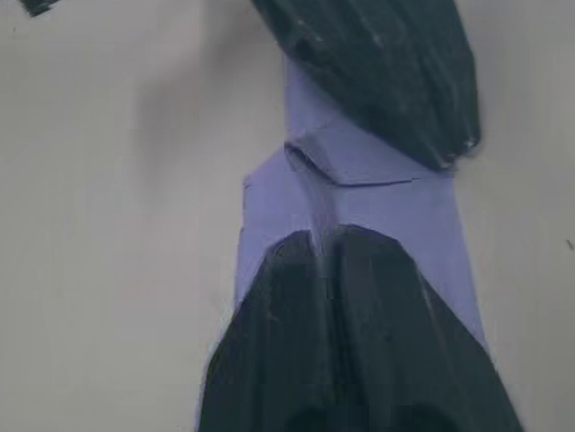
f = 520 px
Prompt: What depth does the camera see the paper at column 392, row 214 at?
Response: ~10.5 cm

Prompt: Give me the range from the camera to point column 194, row 152.
Response: ~13.0 cm

Prompt: Now find how far the paper at column 392, row 214 is from point column 260, row 92.
Response: ~5.2 cm

